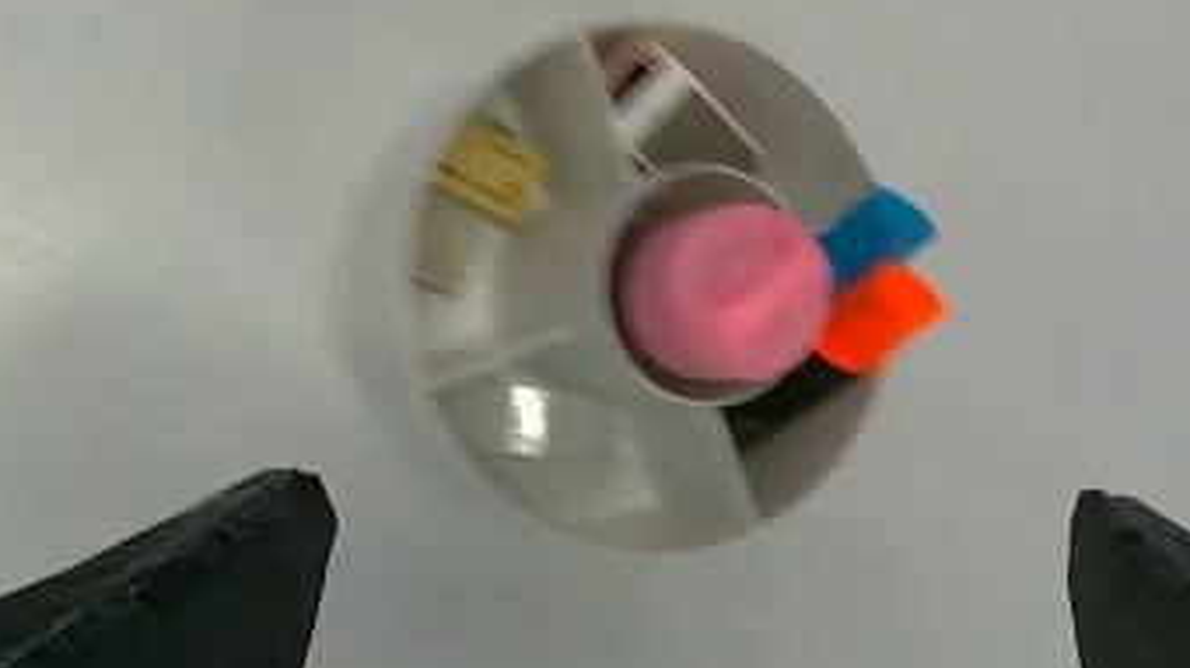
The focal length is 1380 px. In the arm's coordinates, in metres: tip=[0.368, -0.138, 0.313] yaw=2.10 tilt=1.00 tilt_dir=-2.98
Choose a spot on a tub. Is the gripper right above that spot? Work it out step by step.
Tub: pixel (544, 494)
Where the gripper would land: (231, 428)
Gap right in the picture: about 0.086 m
Gap up in the picture: about -0.020 m
Picture right, in the arm's axes = (cos(yaw), sin(yaw)) = (cos(2.10), sin(2.10)) = (-0.505, 0.863)
Picture up, in the arm's axes = (-sin(yaw), cos(yaw)) = (-0.863, -0.505)
Move = gap right * picture right + gap up * picture up = 0.086 * (-0.505, 0.863) + (-0.020) * (-0.863, -0.505) = (-0.026, 0.084) m
New position = tip + move = (0.368, -0.138) + (-0.026, 0.084) = (0.342, -0.054) m
Length of the move = sqrt((-0.026)^2 + 0.084^2) = 0.088 m
Lined up (within 0.02 m)? 0.088 >= 0.02, so no
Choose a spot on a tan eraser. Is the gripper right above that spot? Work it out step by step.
Tan eraser: pixel (484, 173)
Where the gripper would land: (231, 428)
Gap right in the picture: about 0.060 m
Gap up in the picture: about 0.075 m
Picture right, in the arm's axes = (cos(yaw), sin(yaw)) = (cos(2.10), sin(2.10)) = (-0.505, 0.863)
Picture up, in the arm's axes = (-sin(yaw), cos(yaw)) = (-0.863, -0.505)
Move = gap right * picture right + gap up * picture up = 0.060 * (-0.505, 0.863) + 0.075 * (-0.863, -0.505) = (-0.095, 0.014) m
New position = tip + move = (0.368, -0.138) + (-0.095, 0.014) = (0.273, -0.124) m
Length of the move = sqrt((-0.095)^2 + 0.014^2) = 0.096 m
Lined up (within 0.02 m)? 0.096 >= 0.02, so no
